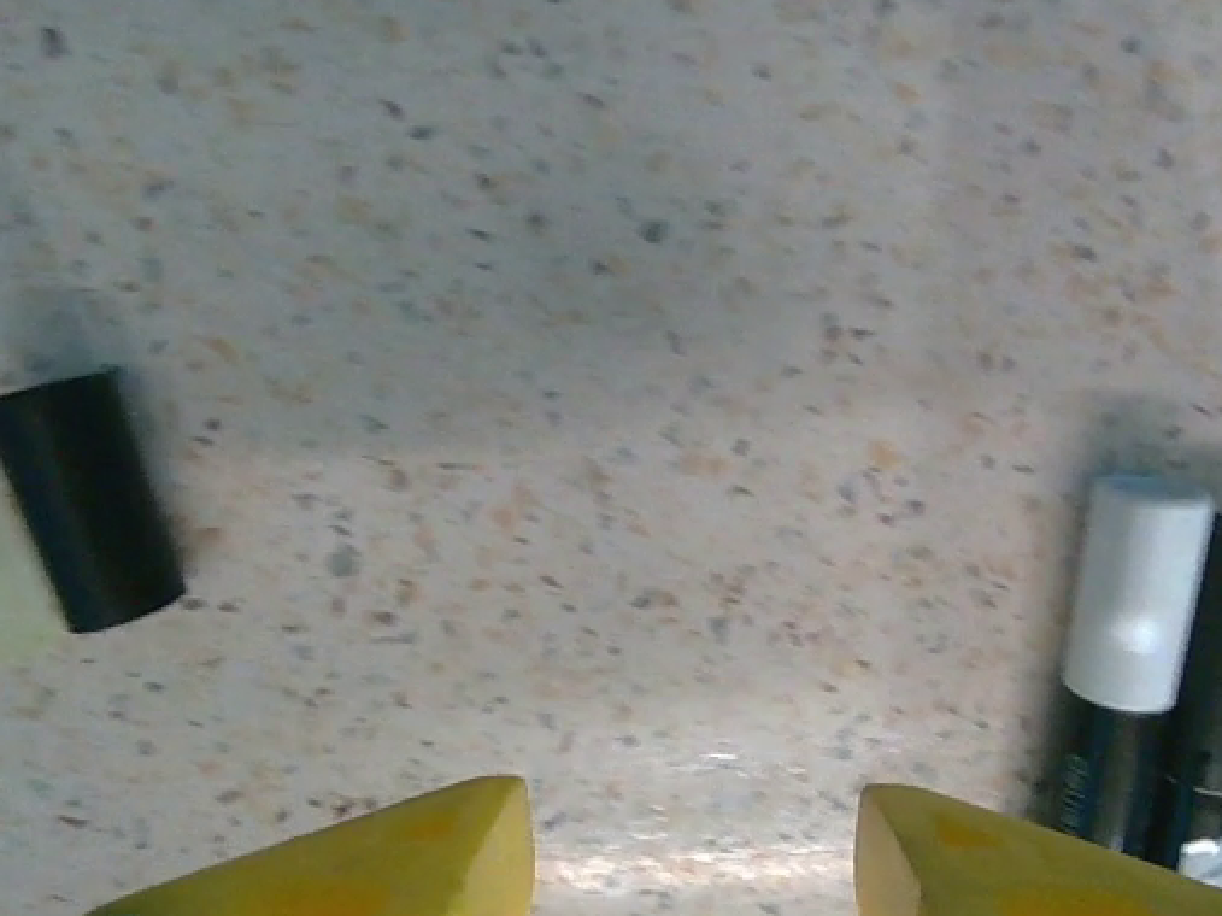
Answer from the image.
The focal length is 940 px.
Please estimate the real-world length of the black cap @ (x=61, y=435), taking its longest visible dimension. Use inches. Format: JSON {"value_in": 1.2}
How wide is the white cap @ (x=1148, y=524) from the gripper's point of view? Use inches. Format: JSON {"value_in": 0.6}
Give me the longest visible dimension of the white cap @ (x=1148, y=524). Use inches. Format: JSON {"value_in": 1.3}
